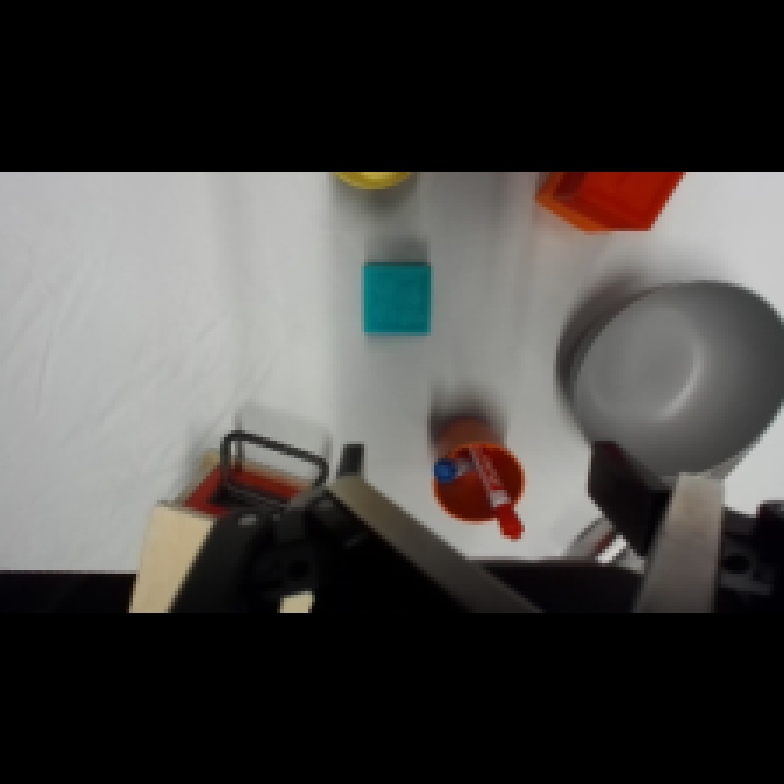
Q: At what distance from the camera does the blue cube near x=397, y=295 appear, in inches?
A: Approx. 13.6 in
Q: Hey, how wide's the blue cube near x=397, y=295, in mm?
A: Approx. 51 mm
